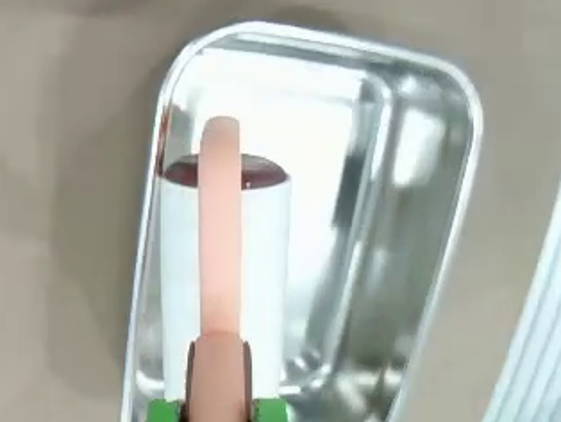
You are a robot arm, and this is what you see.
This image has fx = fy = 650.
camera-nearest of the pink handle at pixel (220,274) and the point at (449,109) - The pink handle at pixel (220,274)
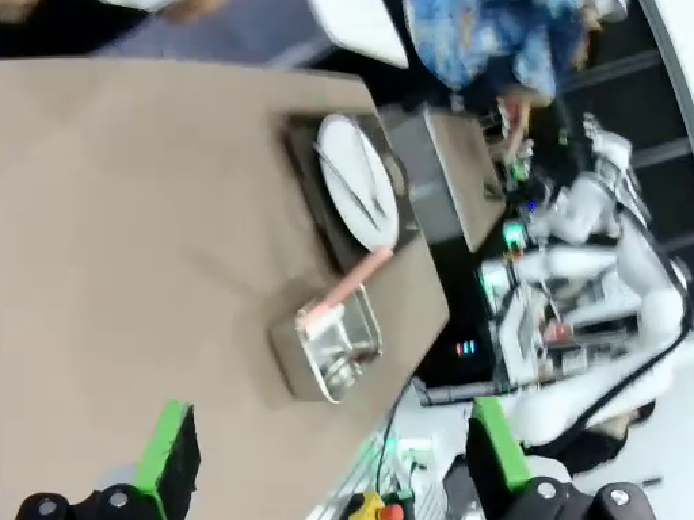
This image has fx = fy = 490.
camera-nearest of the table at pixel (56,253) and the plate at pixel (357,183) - The table
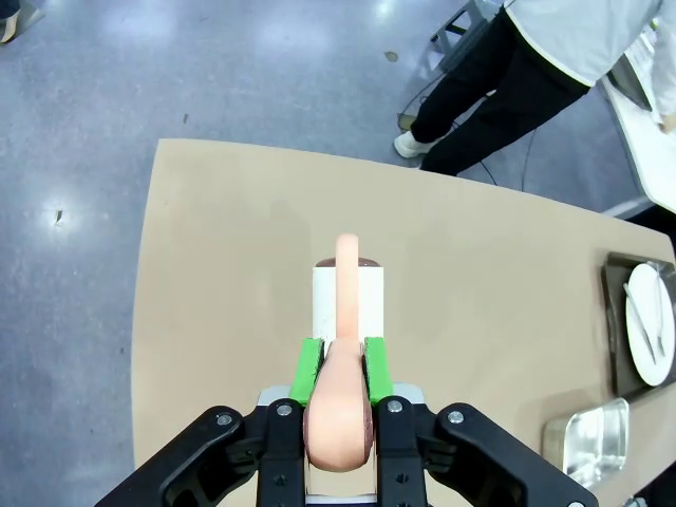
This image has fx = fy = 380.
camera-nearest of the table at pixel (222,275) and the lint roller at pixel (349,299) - The lint roller
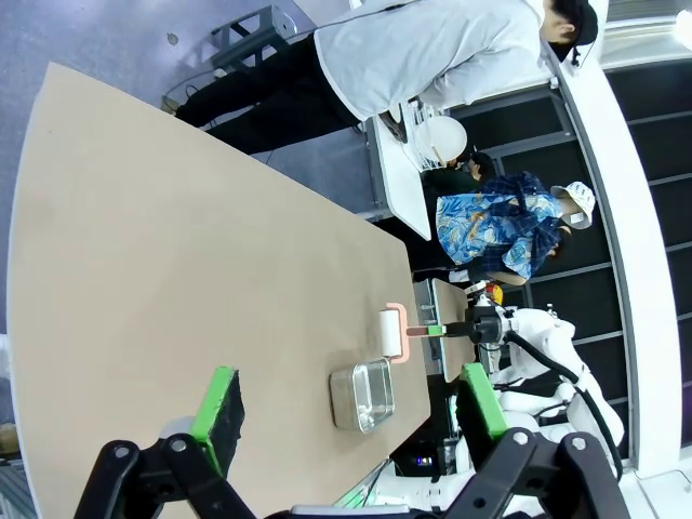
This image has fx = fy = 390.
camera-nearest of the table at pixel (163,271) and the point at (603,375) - The table at pixel (163,271)
